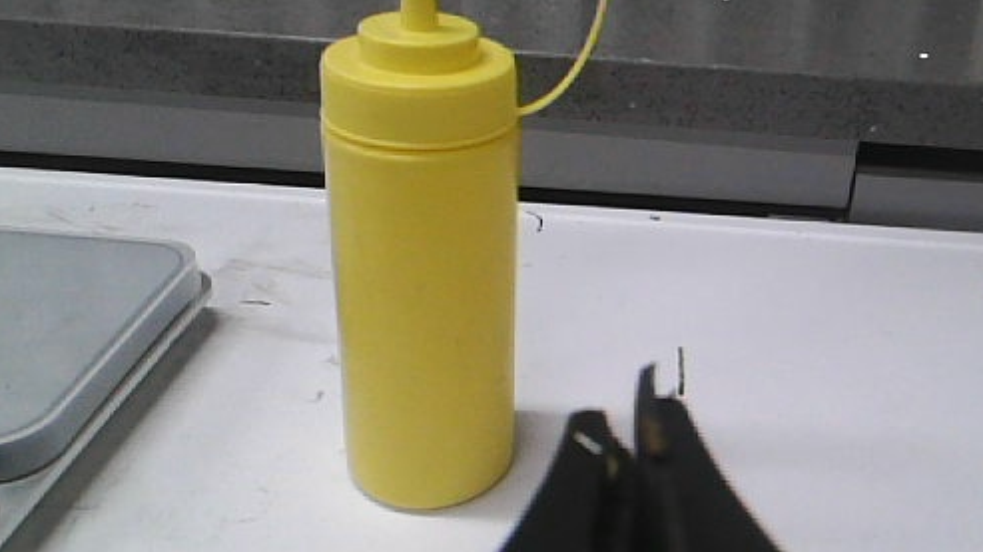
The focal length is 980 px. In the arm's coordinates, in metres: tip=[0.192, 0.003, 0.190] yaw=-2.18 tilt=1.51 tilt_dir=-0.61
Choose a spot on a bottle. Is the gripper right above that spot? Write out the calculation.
Bottle: at (421, 114)
Spot straight below the gripper: below the picture
Gap right in the picture ≈ -0.062 m
Gap up in the picture ≈ 0.186 m
Picture right, in the arm's axes = (cos(yaw), sin(yaw)) = (cos(-2.18), sin(-2.18)) = (-0.572, -0.820)
Picture up, in the arm's axes = (-sin(yaw), cos(yaw)) = (0.820, -0.572)
Move = gap right × picture right + gap up × picture up = -0.062 × (-0.572, -0.820) + 0.186 × (0.820, -0.572) = (0.188, -0.056) m
Target = tip + move = (0.192, 0.003) + (0.188, -0.056) = (0.380, -0.053) m
Distance to move = √(0.188² + (-0.056)²) = 0.196 m
Lined up (within 0.02 m)? 0.196 ≥ 0.02, so no
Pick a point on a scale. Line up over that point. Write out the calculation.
Scale: at (80, 309)
Spot straight below the gripper: below the picture
Gap right in the picture ≈ -0.220 m
Gap up in the picture ≈ 0.255 m
Picture right, in the arm's axes = (cos(yaw), sin(yaw)) = (cos(-2.18), sin(-2.18)) = (-0.572, -0.820)
Picture up, in the arm's axes = (-sin(yaw), cos(yaw)) = (0.820, -0.572)
Move = gap right × picture right + gap up × picture up = -0.220 × (-0.572, -0.820) + 0.255 × (0.820, -0.572) = (0.335, 0.035) m
Target = tip + move = (0.192, 0.003) + (0.335, 0.035) = (0.527, 0.038) m
Distance to move = √(0.335² + 0.035²) = 0.337 m
Already lined up (within 0.02 m)? 0.337 ≥ 0.02, so no
